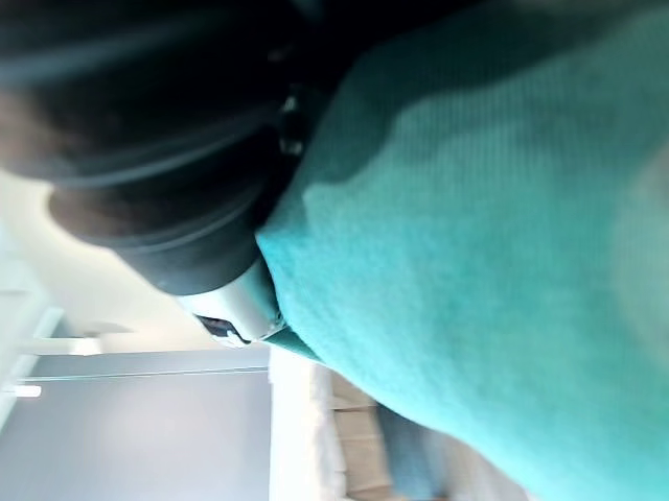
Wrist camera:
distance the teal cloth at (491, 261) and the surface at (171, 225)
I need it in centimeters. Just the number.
6.9
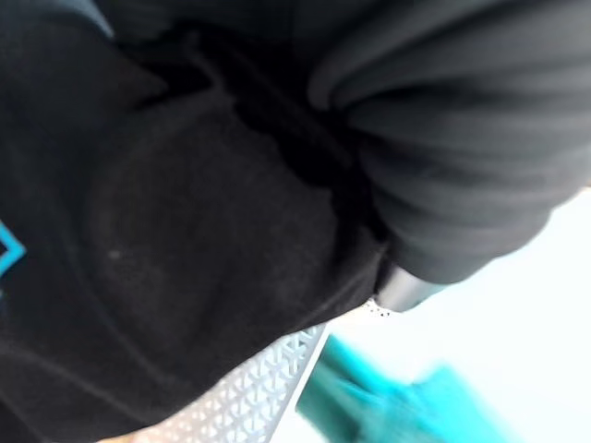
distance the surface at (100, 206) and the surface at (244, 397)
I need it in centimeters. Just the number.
9.4
